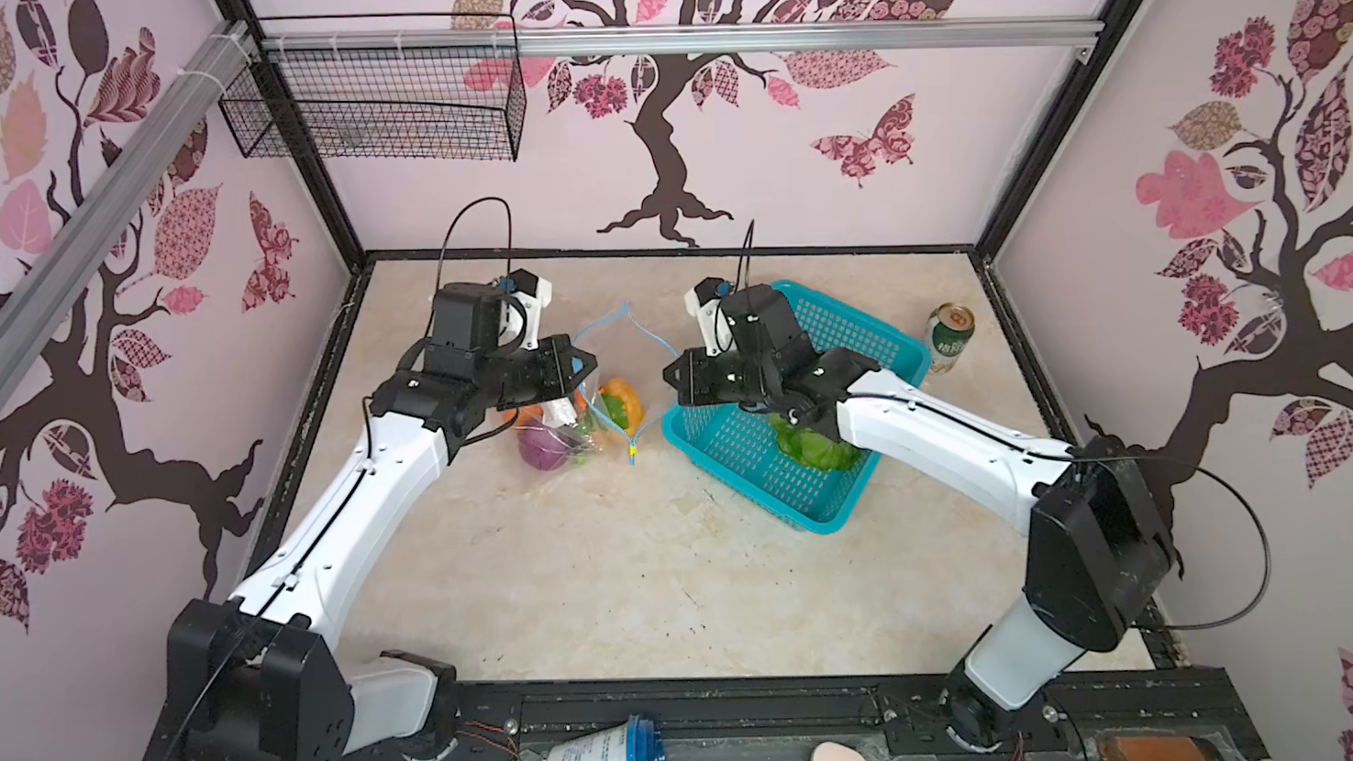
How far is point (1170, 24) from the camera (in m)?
0.871
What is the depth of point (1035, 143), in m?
1.081
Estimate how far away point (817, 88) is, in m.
1.040
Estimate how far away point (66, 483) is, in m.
0.658
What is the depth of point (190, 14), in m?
0.857
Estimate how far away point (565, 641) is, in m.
0.826
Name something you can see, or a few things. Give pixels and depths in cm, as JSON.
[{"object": "green drink can", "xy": [949, 327], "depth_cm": 98.6}, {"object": "brown amber bottle", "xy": [1196, 759], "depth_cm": 69.9}]
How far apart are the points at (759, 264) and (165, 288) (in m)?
0.895
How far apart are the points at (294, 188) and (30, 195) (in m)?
0.484
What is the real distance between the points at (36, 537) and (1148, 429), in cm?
124.4
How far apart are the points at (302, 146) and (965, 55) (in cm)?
102.9
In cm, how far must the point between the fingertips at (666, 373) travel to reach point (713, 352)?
10.3
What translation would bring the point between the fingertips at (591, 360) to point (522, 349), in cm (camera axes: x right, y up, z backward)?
-6.3, 1.9, 10.8
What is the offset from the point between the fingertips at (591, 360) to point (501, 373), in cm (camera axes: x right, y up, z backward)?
-8.0, -0.4, 13.5
